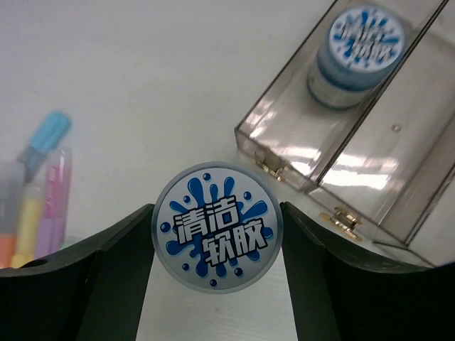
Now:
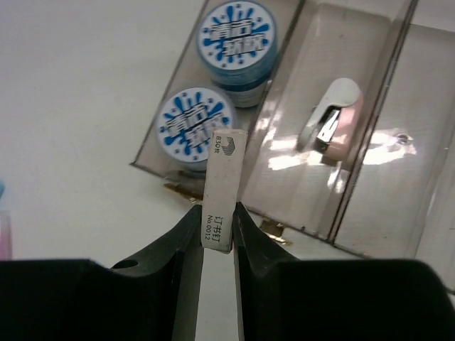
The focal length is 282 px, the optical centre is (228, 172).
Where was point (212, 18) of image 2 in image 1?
[348, 16]
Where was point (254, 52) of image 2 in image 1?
[382, 60]
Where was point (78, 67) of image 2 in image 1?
[170, 22]
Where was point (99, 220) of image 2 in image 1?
[166, 178]
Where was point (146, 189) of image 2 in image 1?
[220, 159]
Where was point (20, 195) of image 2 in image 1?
[86, 135]
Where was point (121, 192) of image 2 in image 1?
[194, 156]
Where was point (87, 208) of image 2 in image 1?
[155, 164]
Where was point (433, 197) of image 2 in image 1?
out of view
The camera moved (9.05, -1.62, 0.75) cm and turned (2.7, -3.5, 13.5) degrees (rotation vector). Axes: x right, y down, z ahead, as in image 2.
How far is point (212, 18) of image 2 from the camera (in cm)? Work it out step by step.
Same point in image 1: (348, 16)
Lens distortion: small
Corrected for the turn = (348, 16) rotated by (-2.7, 3.5, -13.5) degrees = (327, 4)
Parallax in x = 327 − 212 = 115 px
Pixels from centre = 327 − 228 = 99 px
Depth = (focal length × move right − pixels from centre × move ahead) / parallax = (282 × 9.05 − 99 × 0.75) / 115 = (2552.1 − 74.25) / 115 = 2477.85 / 115 = 21.5 cm
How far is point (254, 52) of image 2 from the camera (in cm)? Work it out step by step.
Same point in image 1: (382, 60)
Lens distortion: small
Corrected for the turn = (382, 60) rotated by (-2.7, 3.5, -13.5) degrees = (372, 37)
Parallax in x = 372 − 254 = 118 px
Pixels from centre = 372 − 228 = 144 px
Depth = (focal length × move right − pixels from centre × move ahead) / parallax = (282 × 9.05 − 144 × 0.75) / 118 = (2552.1 − 108) / 118 = 2444.1 / 118 = 20.7 cm
